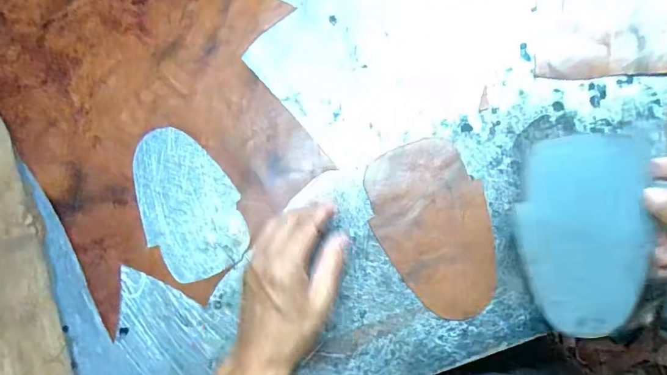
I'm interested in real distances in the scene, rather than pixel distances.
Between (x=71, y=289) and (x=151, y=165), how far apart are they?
14.3cm

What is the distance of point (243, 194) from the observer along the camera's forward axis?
1.458 ft

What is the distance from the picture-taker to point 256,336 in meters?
0.33

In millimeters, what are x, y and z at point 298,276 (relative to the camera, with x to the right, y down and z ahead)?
(-26, 68, 341)

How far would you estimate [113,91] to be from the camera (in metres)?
0.46

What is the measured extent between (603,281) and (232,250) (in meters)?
0.32

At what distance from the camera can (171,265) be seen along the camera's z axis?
17.32 inches

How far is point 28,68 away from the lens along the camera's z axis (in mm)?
466

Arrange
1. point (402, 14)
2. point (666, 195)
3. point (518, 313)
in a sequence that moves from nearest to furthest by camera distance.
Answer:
1. point (666, 195)
2. point (518, 313)
3. point (402, 14)

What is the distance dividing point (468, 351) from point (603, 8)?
34.7 cm

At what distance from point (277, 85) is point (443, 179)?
0.19 metres

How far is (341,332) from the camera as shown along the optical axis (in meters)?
0.42

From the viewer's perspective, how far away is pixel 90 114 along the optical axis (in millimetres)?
460

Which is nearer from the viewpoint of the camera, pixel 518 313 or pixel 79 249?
pixel 518 313

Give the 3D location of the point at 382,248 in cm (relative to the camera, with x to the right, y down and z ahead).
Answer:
(4.6, 5.7, 42.1)

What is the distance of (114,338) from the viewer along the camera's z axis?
431 mm

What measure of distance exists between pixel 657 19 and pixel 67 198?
595 mm

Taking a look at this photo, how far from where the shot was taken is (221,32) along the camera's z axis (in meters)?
0.46

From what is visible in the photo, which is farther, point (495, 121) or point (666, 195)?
point (495, 121)

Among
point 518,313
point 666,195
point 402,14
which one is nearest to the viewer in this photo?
point 666,195

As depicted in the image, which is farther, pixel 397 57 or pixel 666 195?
pixel 397 57

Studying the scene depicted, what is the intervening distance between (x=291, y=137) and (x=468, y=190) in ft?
0.59

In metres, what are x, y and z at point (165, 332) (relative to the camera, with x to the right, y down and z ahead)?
(-0.163, 0.140, 0.431)
